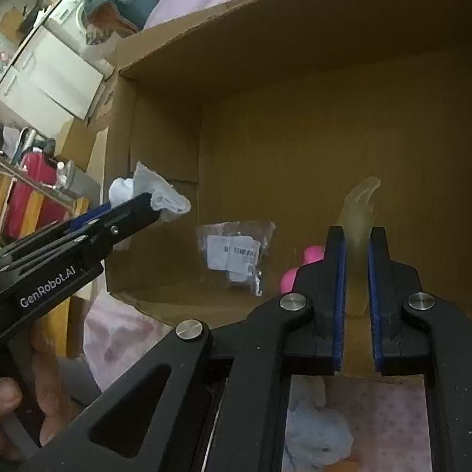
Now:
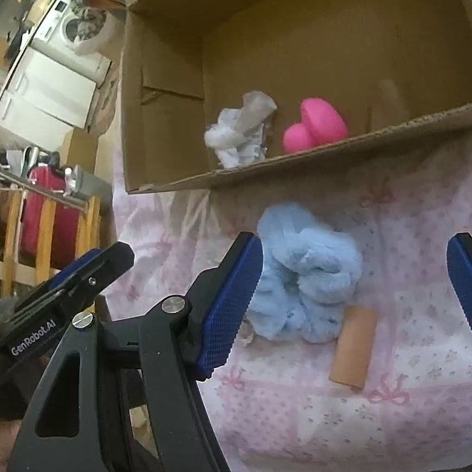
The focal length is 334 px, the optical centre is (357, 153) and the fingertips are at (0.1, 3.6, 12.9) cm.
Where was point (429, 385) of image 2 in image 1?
out of view
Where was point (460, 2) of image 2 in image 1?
out of view
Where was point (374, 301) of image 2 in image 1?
[357, 453]
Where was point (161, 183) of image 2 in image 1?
[145, 302]
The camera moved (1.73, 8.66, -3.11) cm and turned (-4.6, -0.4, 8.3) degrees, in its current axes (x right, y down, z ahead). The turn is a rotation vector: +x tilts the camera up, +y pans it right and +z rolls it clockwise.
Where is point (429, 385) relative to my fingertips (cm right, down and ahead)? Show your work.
In image 1: out of view, so can't triangulate
Depth by eye ~ 14.7 cm
Right of the camera ~ 3.9 cm
Down from the camera ~ 12.6 cm
From the fingertips = (right, down, depth) - fingertips = (3.9, 12.6, 14.7) - (0.1, 3.6, 12.9) = (3.8, 9.0, 1.8) cm
Would the fingertips close on that exact spot? no
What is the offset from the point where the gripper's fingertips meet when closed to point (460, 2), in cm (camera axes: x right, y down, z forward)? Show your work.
In image 1: out of view, so can't triangulate
Depth by eye ~ 22.6 cm
Right of the camera ~ 7.9 cm
Down from the camera ~ -11.4 cm
From the fingertips = (right, down, depth) - fingertips = (7.9, -11.4, 22.6) - (0.1, 3.6, 12.9) = (7.8, -15.0, 9.7) cm
Would the fingertips close on that exact spot? no
